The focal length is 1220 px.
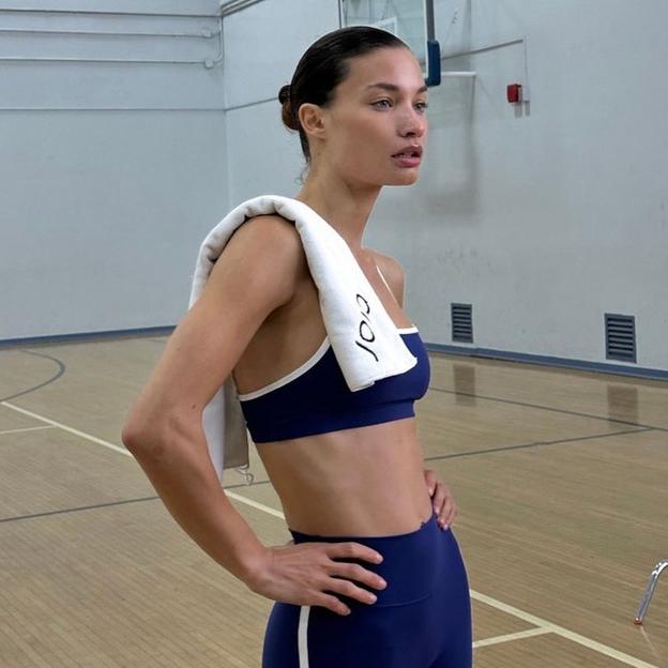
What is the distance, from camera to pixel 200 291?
1397 mm

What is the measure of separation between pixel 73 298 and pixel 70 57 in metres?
2.36

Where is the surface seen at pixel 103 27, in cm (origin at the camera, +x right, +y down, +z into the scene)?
(-228, -304, 1207)

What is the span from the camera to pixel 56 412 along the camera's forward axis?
7.40 meters

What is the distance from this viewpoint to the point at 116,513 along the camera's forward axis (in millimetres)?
4758

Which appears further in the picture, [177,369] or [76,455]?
[76,455]

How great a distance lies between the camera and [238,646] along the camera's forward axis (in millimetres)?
3178

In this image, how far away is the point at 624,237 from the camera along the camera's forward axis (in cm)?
754

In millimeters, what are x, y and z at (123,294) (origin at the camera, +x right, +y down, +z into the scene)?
(-2122, -394, 12305)

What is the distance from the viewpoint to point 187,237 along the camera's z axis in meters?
12.6

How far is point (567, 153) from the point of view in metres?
7.98

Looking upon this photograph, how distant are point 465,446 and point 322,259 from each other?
14.6 ft

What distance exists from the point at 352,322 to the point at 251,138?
1123 centimetres

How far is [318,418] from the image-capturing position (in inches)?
53.5

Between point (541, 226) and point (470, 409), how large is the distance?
2.06m

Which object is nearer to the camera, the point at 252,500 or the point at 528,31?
the point at 252,500

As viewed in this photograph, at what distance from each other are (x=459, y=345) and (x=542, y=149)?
1817 mm

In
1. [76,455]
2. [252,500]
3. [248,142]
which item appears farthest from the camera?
[248,142]

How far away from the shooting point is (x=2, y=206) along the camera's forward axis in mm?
11688

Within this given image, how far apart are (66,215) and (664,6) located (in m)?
6.73

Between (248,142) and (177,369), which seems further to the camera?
(248,142)

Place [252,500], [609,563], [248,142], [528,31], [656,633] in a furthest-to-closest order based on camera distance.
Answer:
[248,142]
[528,31]
[252,500]
[609,563]
[656,633]

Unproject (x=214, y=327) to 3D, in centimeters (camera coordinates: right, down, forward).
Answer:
(-13, -1, 128)
